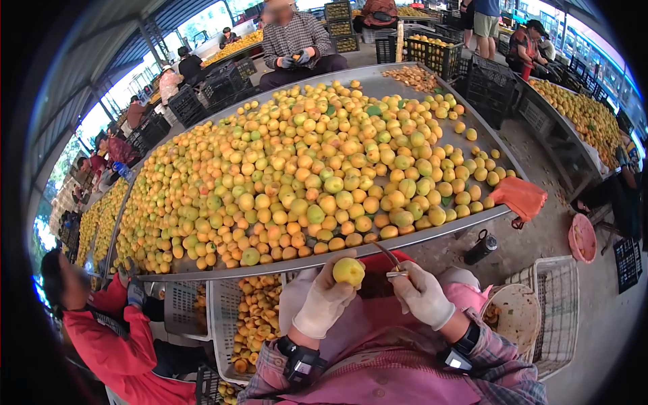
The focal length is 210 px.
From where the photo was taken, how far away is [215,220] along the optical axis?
0.606 meters

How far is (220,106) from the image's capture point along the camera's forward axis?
159.5cm

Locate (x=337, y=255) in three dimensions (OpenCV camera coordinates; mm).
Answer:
(-6, 84, 336)

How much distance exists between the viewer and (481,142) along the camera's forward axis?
69.2cm

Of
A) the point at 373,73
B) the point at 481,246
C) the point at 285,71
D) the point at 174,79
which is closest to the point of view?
the point at 481,246

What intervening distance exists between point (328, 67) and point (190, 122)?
6.014 feet

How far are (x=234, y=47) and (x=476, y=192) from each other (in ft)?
13.304

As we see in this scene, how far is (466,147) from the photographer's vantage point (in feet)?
2.201

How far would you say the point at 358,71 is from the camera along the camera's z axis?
1.039m

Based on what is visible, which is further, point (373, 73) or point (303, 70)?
point (303, 70)

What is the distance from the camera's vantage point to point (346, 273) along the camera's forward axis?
30.1 centimetres

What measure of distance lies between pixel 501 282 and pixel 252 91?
7.908 ft

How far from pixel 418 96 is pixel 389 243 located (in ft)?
2.612

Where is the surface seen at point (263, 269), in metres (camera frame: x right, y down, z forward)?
(-0.202, 0.170, 0.498)

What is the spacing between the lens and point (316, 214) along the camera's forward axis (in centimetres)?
53.3

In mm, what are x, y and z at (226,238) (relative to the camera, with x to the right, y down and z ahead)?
(-368, 111, 589)

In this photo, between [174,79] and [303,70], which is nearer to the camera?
[303,70]

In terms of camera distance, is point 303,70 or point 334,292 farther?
point 303,70

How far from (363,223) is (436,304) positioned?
0.309m

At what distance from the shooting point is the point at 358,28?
95.67 inches

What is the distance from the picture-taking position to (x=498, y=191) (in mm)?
505

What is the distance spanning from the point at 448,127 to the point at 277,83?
3.568 feet

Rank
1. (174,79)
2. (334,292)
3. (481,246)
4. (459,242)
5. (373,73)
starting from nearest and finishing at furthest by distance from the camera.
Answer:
(334,292)
(481,246)
(459,242)
(373,73)
(174,79)
